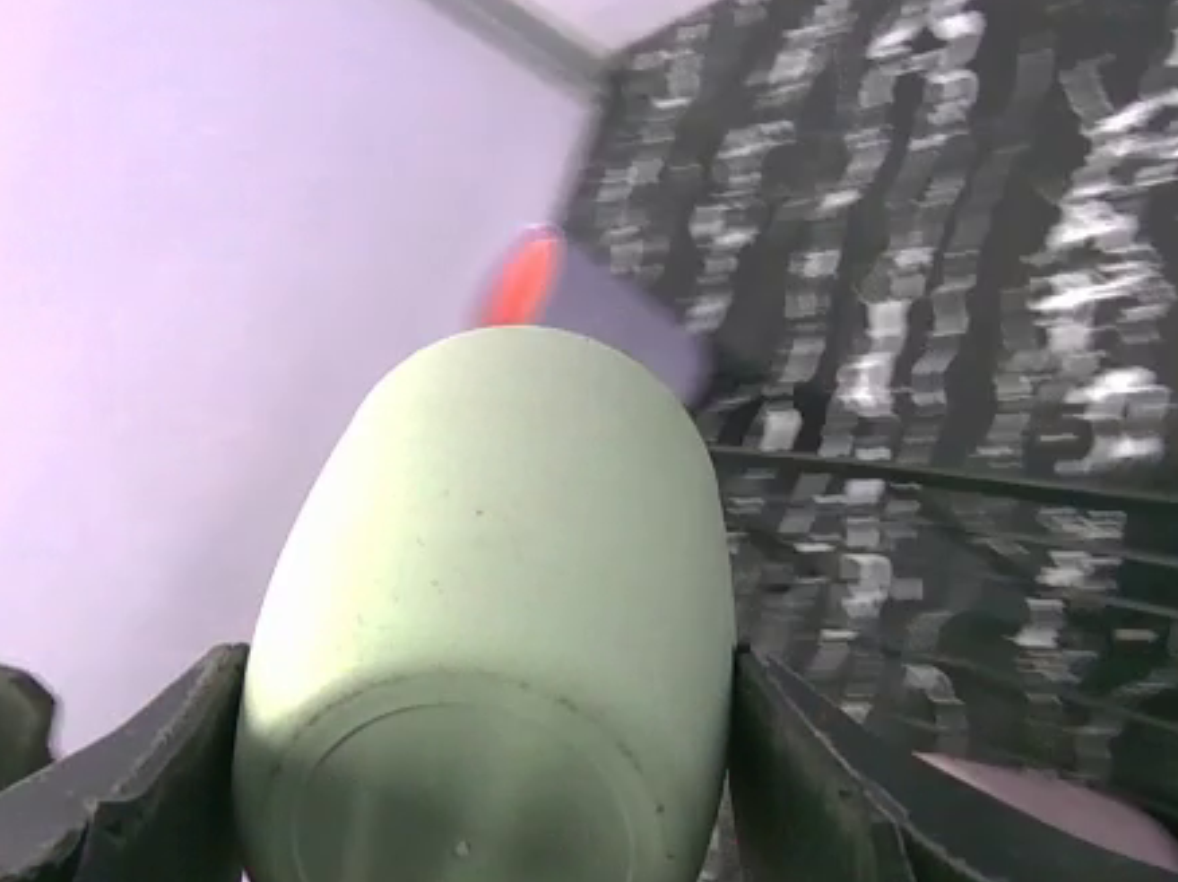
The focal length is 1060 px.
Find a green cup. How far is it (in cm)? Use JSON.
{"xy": [488, 708], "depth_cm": 10.7}
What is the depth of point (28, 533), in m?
0.751
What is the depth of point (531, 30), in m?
0.871
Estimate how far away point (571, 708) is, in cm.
10.7
